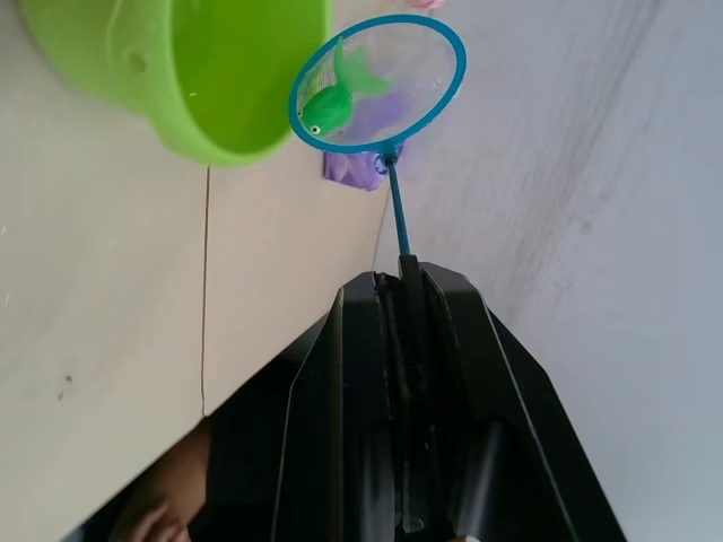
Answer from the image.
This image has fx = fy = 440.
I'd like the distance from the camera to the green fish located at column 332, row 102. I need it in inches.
7.4 inches

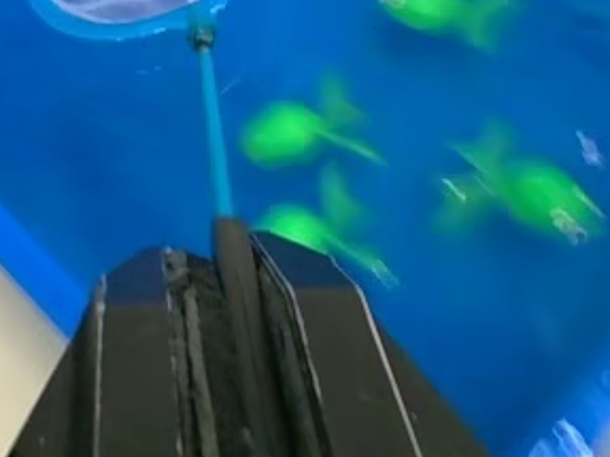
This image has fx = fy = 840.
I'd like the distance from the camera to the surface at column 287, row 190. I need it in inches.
9.5 inches

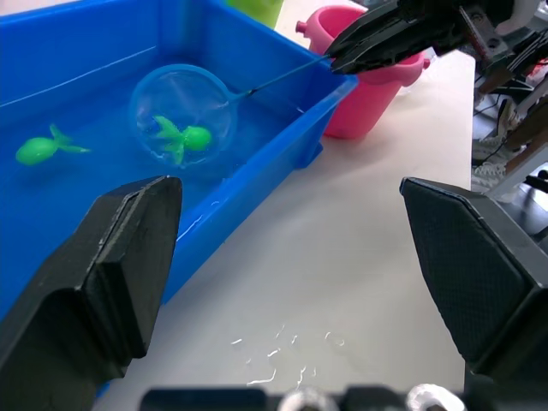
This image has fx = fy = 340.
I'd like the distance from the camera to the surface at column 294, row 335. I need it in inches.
8.6 inches

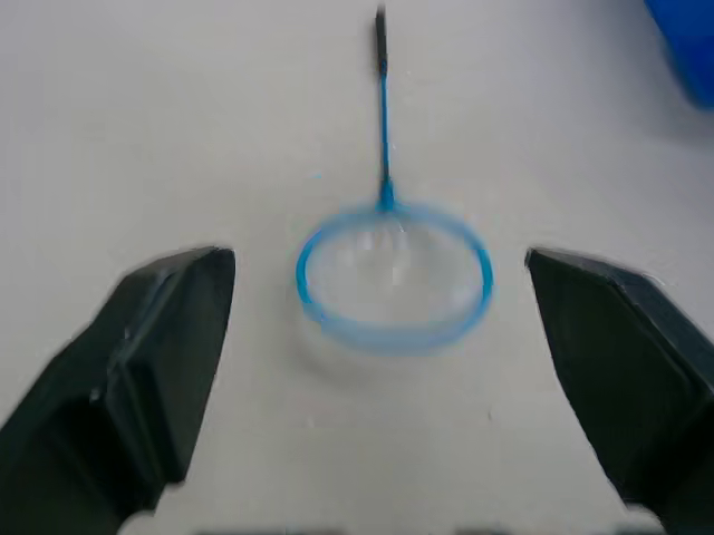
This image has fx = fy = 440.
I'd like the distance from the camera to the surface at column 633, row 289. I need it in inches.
2.7 inches

